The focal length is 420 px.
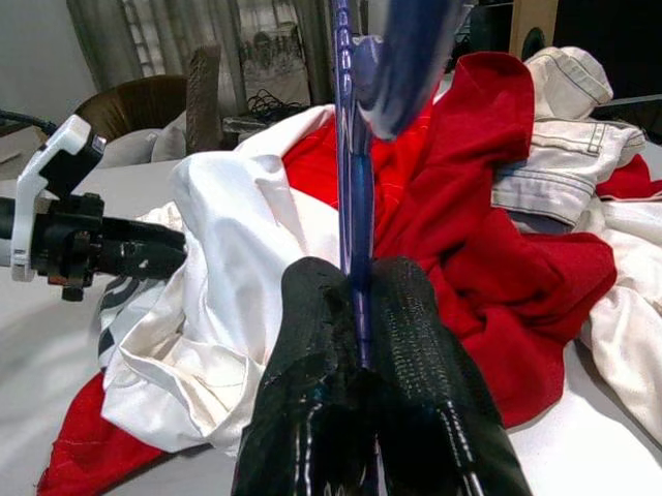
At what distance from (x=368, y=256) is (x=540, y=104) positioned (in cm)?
35.4

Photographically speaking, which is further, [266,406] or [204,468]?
[204,468]

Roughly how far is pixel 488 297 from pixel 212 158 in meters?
0.203

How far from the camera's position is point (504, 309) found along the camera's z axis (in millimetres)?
263

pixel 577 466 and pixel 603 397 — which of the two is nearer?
pixel 577 466

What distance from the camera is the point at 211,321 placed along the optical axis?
25.7cm

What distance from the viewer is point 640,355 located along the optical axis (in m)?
0.244

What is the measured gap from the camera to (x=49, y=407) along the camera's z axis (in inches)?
11.48

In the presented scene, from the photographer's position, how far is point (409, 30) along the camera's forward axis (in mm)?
48

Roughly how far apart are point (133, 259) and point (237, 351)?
0.116 m

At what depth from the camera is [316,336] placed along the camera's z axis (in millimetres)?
68

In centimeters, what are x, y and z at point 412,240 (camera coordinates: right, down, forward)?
(5.6, -0.4, 27.9)

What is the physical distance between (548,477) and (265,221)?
0.206m

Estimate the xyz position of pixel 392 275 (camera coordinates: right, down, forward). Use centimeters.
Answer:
(1.3, 0.6, 8.6)

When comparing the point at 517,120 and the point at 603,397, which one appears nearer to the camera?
the point at 603,397

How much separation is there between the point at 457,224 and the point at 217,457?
0.215 m

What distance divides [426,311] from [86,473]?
0.240 metres

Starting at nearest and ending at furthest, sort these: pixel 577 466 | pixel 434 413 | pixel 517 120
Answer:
pixel 434 413 → pixel 577 466 → pixel 517 120

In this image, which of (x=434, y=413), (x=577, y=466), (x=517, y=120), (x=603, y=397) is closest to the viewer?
(x=434, y=413)

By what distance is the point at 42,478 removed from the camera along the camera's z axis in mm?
231

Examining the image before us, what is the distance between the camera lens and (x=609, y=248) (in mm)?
287

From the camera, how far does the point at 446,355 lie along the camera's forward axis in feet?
0.207

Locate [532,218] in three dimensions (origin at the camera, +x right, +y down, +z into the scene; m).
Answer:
(0.165, -0.022, 0.337)
